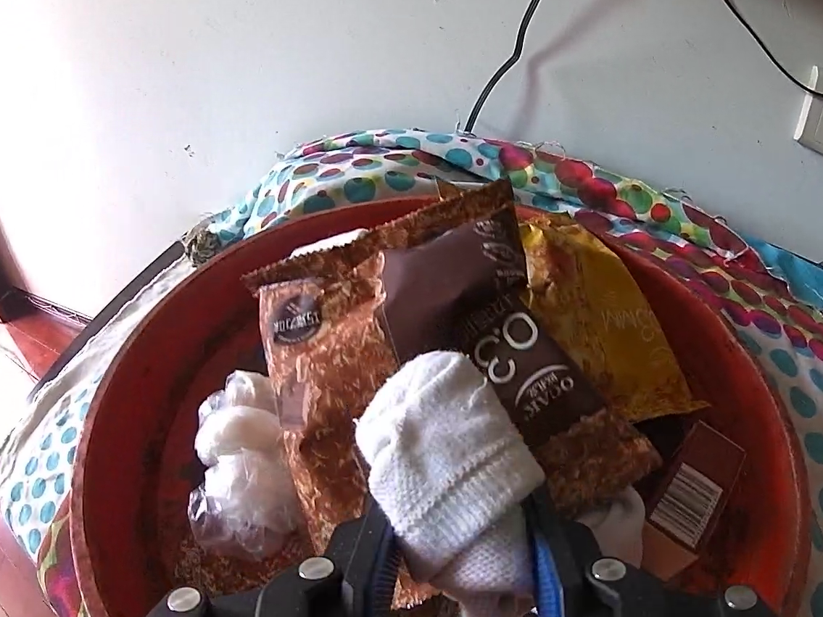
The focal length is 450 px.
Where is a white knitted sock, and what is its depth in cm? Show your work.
Pixel: (452, 468)
Endpoints: (396, 535), (530, 453)
Size in pixels = √((530 − 396)² + (535 − 453)²) = 157 px
Real size ≈ 3.5 cm
Depth = focal length × real size ÷ size in pixels = 450 × 3.5 ÷ 157 = 10.0 cm
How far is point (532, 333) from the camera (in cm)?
13.9
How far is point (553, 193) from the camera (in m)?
0.361
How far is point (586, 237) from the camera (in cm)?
24.9
